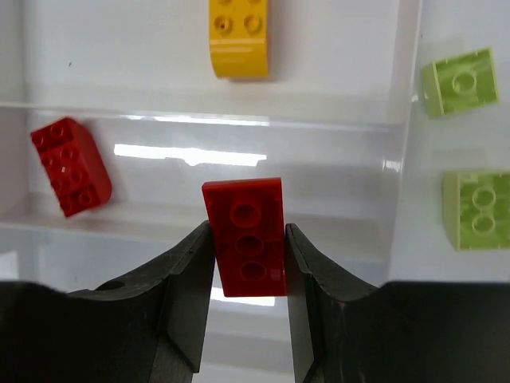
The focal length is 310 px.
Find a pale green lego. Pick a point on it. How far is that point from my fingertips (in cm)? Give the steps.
Where the fingertips would meet: pixel (249, 229), depth ≈ 14.9 cm
Pale green lego: pixel (457, 84), depth ≈ 17.9 cm
Forward = object depth − fingertip depth = 17.9 − 14.9 = 3.0 cm
Right of the fingertips ≈ 11.9 cm
Down from the fingertips ≈ -8.0 cm
Total distance = √(forward² + right² + down²) = √(3.0² + 11.9² + (-8.0)²) = 14.6 cm
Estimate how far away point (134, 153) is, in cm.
22.4
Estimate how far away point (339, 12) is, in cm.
19.7
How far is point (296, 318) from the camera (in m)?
0.096
